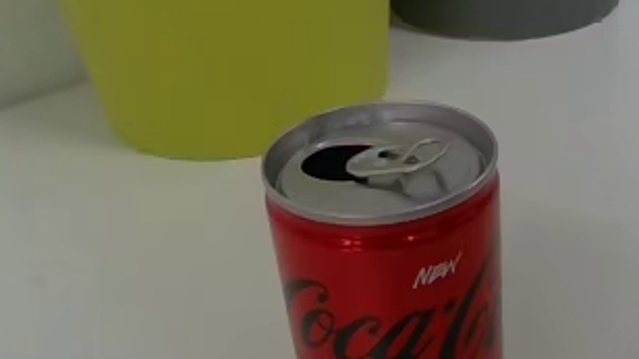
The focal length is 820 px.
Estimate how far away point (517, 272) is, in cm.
30.6
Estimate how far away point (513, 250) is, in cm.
31.8
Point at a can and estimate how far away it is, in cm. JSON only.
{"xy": [389, 316], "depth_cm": 17.0}
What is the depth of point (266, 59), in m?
0.38
